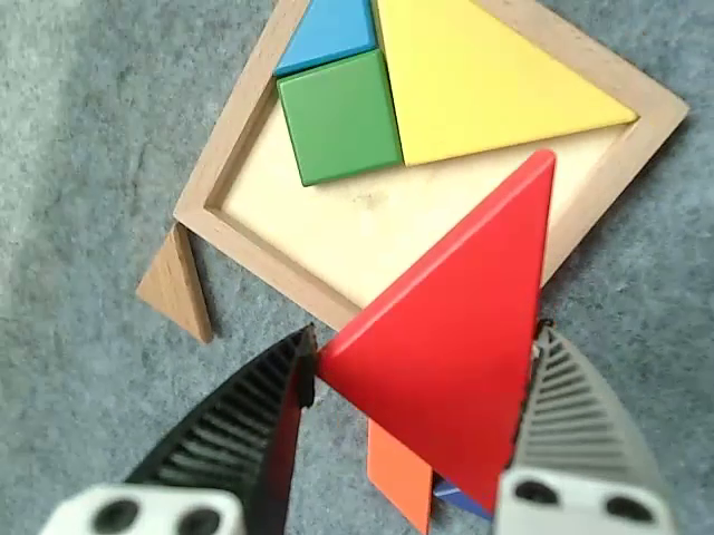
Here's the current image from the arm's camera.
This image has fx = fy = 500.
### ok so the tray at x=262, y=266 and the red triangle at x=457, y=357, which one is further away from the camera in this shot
the tray

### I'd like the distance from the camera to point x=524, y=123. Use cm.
approx. 15 centimetres

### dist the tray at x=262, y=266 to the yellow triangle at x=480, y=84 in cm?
approx. 10 centimetres

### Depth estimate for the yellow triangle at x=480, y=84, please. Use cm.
approx. 15 centimetres

